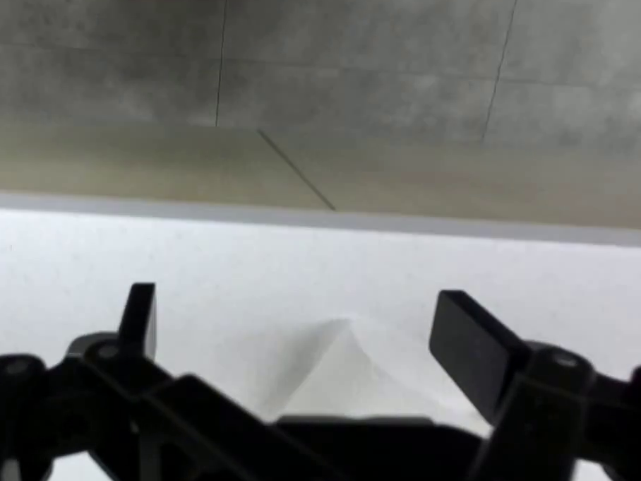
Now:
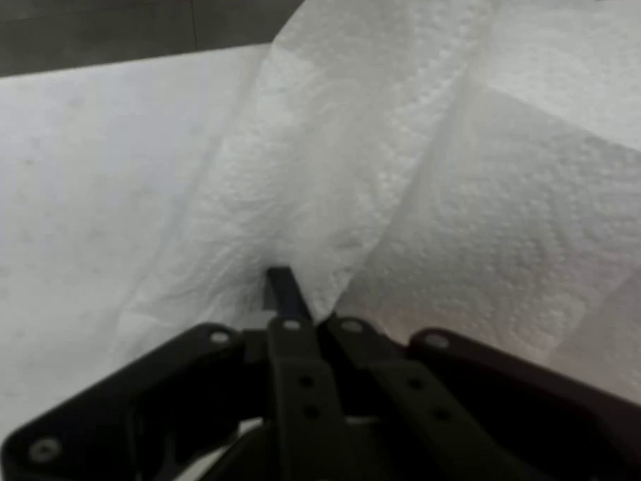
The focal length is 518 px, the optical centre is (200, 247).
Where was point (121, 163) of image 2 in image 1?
[194, 268]
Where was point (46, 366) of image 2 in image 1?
hidden
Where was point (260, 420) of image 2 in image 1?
on the gripper
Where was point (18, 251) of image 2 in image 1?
hidden
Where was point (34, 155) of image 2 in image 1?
[154, 257]
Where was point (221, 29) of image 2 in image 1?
[242, 89]
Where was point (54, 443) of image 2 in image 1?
on the gripper
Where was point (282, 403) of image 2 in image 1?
on the gripper
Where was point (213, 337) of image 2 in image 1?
on the gripper
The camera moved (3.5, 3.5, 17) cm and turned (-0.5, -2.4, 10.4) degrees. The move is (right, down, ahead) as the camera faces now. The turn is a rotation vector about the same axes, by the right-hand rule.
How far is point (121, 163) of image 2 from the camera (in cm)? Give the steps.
In image 1: (194, 268)
Lens distortion: small
Corrected for the turn = (194, 268) rotated by (0.5, 2.4, -10.4) degrees = (219, 262)
Disparity in y = 262 - 163 = 99 px
Pixels from centre = 262 - 247 = 15 px
Depth = (focal length × move down - pixels from centre × move ahead) / disparity = (518 × 3.5 - 15 × 17) / 99 = (1813 - 255) / 99 = 1558 / 99 = 15.7 cm
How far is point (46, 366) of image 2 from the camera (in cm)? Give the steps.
In image 1: hidden, so can't triangulate
Depth ≈ 17.8 cm
